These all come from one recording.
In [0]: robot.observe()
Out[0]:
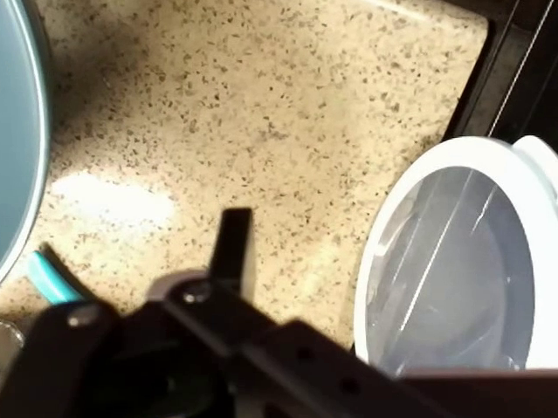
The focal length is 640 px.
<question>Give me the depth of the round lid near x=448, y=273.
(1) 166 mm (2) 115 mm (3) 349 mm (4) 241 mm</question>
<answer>(3)</answer>
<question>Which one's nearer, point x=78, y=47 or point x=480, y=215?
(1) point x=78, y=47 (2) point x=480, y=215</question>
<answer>(2)</answer>
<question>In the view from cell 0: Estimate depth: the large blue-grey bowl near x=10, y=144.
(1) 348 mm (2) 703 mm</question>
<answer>(1)</answer>
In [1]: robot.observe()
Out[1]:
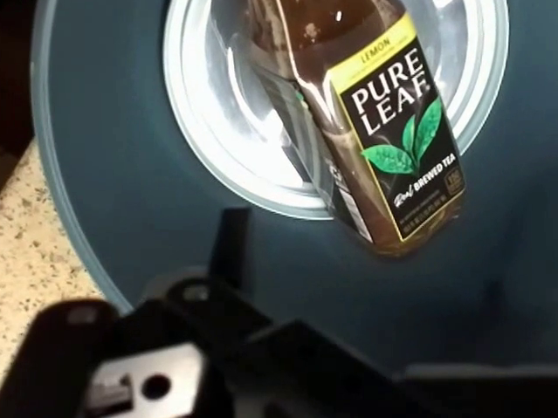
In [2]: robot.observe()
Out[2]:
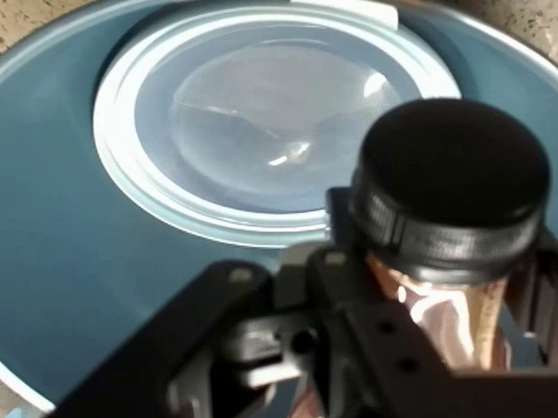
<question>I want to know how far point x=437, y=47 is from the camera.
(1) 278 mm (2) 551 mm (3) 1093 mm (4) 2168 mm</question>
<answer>(1)</answer>
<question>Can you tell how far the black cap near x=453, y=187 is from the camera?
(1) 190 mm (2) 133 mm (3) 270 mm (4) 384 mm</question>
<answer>(2)</answer>
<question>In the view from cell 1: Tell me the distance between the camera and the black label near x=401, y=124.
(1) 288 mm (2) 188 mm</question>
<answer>(1)</answer>
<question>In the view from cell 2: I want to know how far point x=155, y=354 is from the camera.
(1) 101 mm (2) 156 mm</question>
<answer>(1)</answer>
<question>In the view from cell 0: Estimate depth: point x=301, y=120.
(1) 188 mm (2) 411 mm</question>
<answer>(2)</answer>
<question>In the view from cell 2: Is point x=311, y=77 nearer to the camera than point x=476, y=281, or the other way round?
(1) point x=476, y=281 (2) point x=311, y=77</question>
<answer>(1)</answer>
